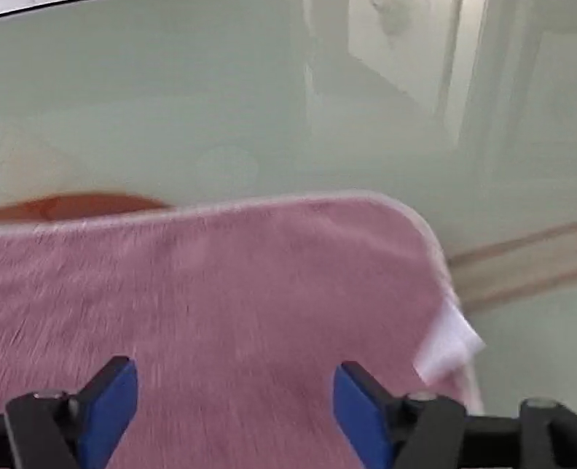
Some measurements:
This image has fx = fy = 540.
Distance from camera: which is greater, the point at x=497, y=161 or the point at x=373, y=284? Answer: the point at x=497, y=161
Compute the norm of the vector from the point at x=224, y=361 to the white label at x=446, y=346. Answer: 8.8cm
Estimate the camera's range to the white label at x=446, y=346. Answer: 20.6cm
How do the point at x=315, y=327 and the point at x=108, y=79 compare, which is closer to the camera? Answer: the point at x=315, y=327
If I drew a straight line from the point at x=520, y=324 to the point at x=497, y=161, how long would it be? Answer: 10.6cm
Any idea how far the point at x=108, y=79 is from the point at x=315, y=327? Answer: 24.0cm
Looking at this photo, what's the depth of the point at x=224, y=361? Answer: 20.7cm
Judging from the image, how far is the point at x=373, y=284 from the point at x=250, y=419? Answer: 7.8cm
